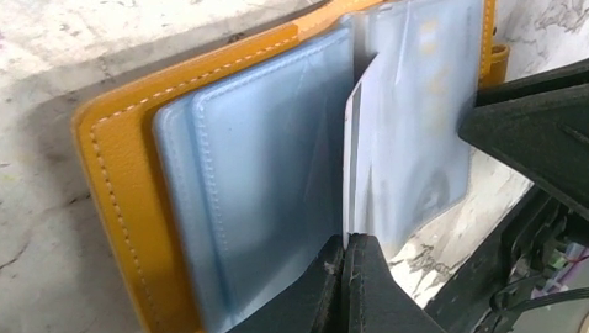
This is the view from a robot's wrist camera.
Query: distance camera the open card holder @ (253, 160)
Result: Approximately 131 mm.
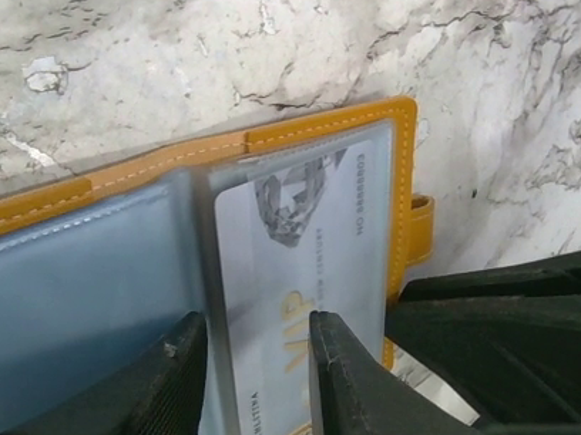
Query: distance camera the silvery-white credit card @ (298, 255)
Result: Approximately 165 mm.
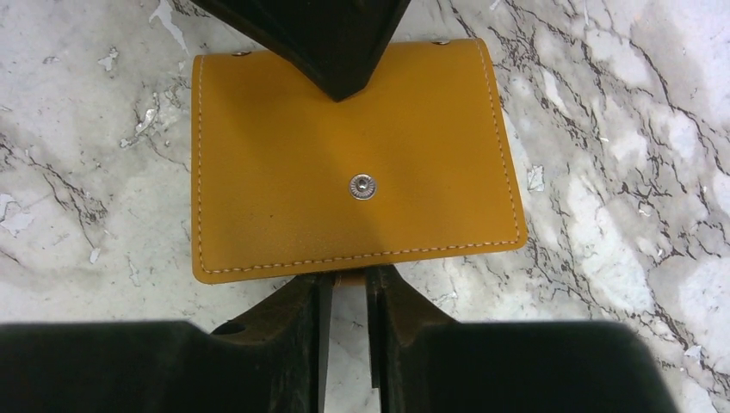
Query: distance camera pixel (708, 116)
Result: Approximately 166 mm.
